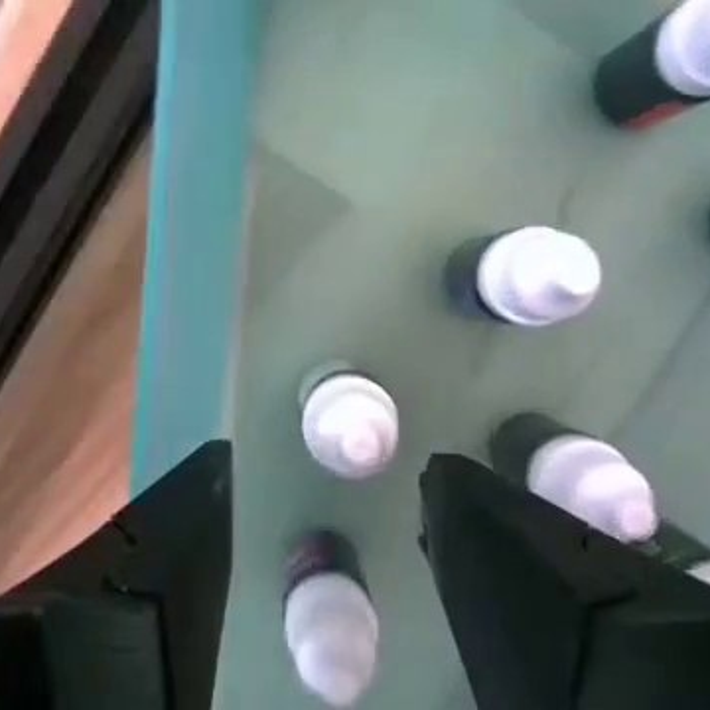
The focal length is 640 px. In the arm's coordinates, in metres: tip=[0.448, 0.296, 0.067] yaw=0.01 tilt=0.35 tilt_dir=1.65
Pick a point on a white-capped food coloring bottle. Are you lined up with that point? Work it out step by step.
White-capped food coloring bottle: at (330, 616)
Where the gripper would land: (335, 470)
Error right in the picture ≈ -0.001 m
Error up in the picture ≈ -0.027 m
Picture right, in the arm's axes = (cos(yaw), sin(yaw)) = (cos(0.01), sin(0.01)) = (1.000, 0.010)
Picture up, in the arm's axes = (-sin(yaw), cos(yaw)) = (-0.010, 1.000)
Move = error right * picture right + error up * picture up = -0.001 * (1.000, 0.010) + (-0.027) * (-0.010, 1.000) = (-0.001, -0.027) m
New position = tip + move = (0.448, 0.296) + (-0.001, -0.027) = (0.447, 0.269) m
Distance to move = sqrt((-0.001)^2 + (-0.027)^2) = 0.027 m
Lined up (within 0.02 m)? 0.027 >= 0.02, so no
